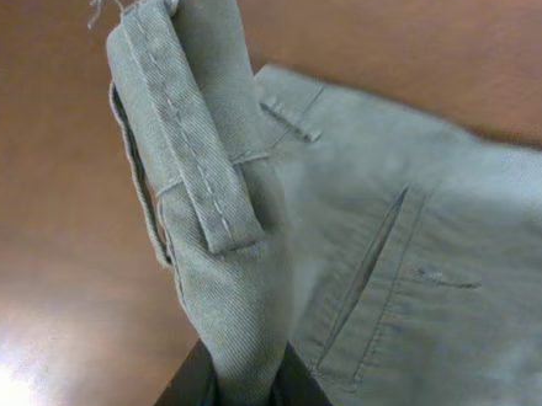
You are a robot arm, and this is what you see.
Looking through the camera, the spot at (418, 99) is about 10 inches away.
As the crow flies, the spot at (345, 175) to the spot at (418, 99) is 3 inches.
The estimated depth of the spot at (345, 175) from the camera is 10 inches.
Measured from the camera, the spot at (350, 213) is 10 inches away.
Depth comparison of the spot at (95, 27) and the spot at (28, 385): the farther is the spot at (95, 27).
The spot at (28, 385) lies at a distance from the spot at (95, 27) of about 10 inches.
